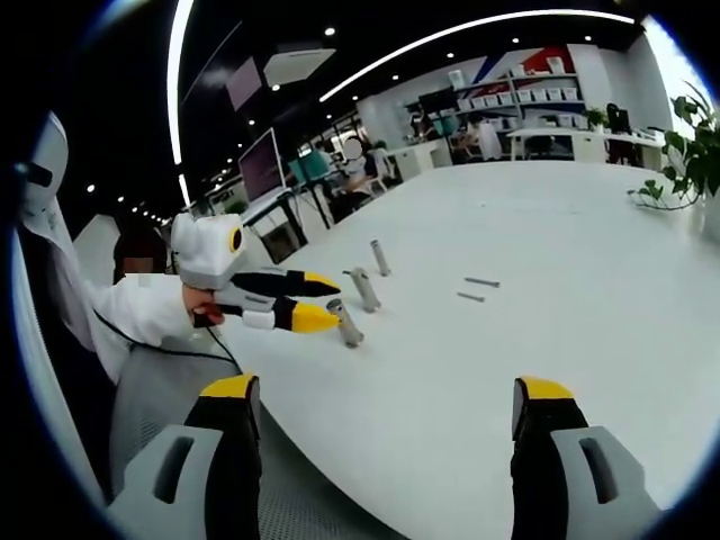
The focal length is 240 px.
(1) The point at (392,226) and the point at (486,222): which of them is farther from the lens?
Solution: point at (392,226)
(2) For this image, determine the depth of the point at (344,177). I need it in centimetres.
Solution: 254.1
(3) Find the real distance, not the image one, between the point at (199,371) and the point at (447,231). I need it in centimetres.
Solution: 51.5
